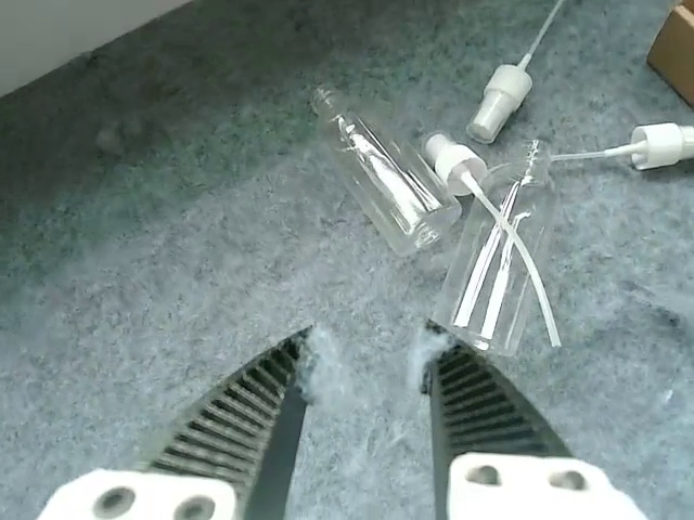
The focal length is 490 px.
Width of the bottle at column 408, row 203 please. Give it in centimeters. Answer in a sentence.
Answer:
I'd put it at 4.5 cm.
